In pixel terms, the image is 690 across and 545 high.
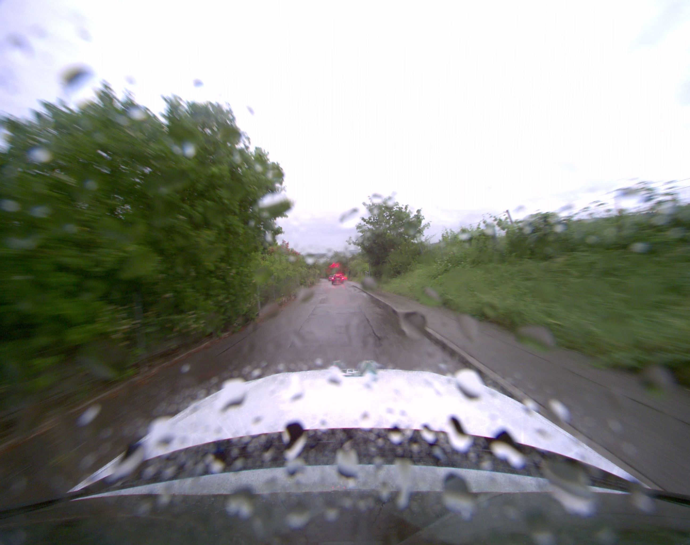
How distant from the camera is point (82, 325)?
9.83ft

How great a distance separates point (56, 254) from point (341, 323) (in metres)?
5.92

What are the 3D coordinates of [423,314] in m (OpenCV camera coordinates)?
(2.26, 1.31, 7.87)

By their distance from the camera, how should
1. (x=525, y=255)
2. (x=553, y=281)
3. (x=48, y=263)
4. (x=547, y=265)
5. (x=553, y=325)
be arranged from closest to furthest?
(x=48, y=263)
(x=553, y=325)
(x=553, y=281)
(x=547, y=265)
(x=525, y=255)

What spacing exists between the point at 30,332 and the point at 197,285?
2.25 meters

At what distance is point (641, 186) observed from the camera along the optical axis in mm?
5037

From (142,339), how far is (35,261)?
7.95 ft

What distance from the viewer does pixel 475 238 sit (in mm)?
11171

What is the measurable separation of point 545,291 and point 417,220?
18255 millimetres

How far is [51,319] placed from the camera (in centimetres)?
276

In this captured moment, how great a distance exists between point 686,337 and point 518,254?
5979mm

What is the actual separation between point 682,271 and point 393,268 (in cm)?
1668

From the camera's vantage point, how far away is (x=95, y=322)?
3182 millimetres

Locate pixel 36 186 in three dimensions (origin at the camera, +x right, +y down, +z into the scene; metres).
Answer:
(-3.00, -0.80, 2.48)

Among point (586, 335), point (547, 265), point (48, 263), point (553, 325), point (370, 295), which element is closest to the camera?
point (48, 263)

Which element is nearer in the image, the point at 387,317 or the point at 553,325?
the point at 553,325

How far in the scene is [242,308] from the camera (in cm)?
662

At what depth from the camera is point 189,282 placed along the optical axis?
5018 mm

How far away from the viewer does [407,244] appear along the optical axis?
20776mm

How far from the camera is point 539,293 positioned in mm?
5843

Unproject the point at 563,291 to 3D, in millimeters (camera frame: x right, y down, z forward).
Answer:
(4489, 430, 5409)

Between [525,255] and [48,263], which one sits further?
[525,255]

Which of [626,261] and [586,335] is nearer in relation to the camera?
[586,335]
